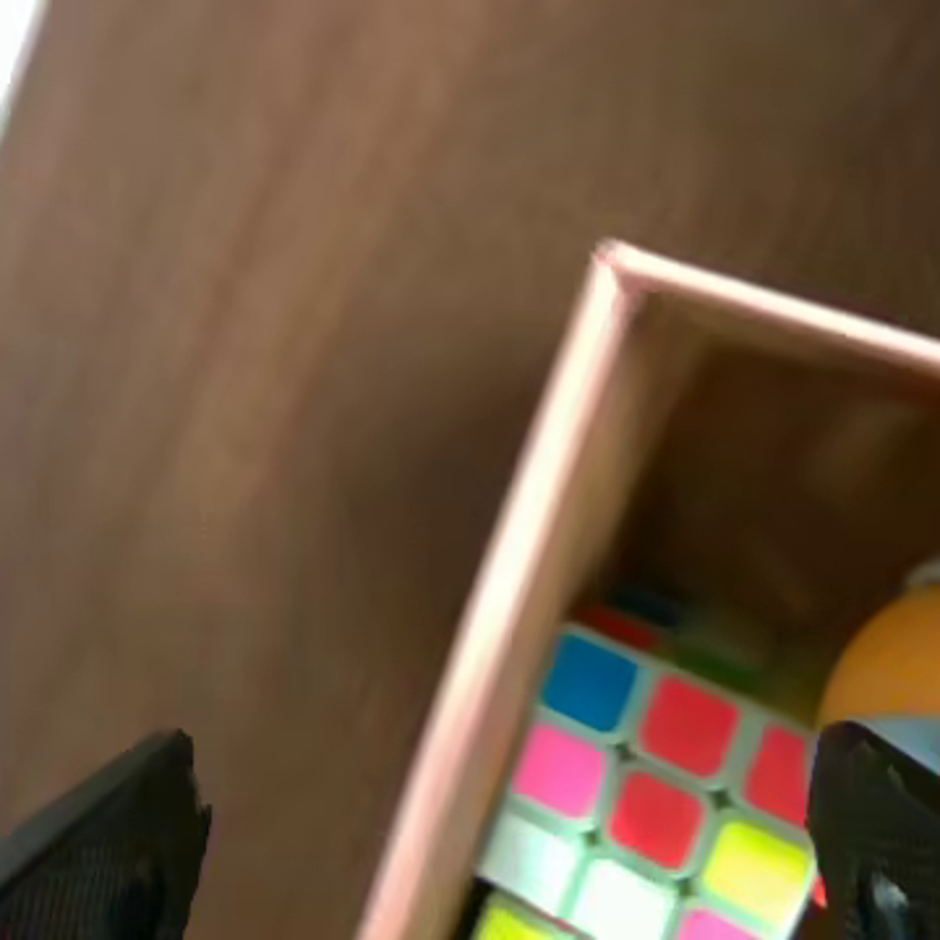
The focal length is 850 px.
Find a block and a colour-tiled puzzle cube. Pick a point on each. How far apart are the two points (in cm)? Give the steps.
Block: at (591, 680), depth ≈ 15.7 cm
Colour-tiled puzzle cube: at (648, 839), depth ≈ 15.4 cm
Difference in the image plane ≈ 3.0 cm
Depth difference = 15.7 - 15.4 = 0.3 cm
Straight-line distance = √(difference in the image plane² + depth difference²) = √(3.0² + 0.3²) = 3.0 cm
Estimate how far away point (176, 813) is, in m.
0.089
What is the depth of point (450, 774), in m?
0.123
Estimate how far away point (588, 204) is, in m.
0.211
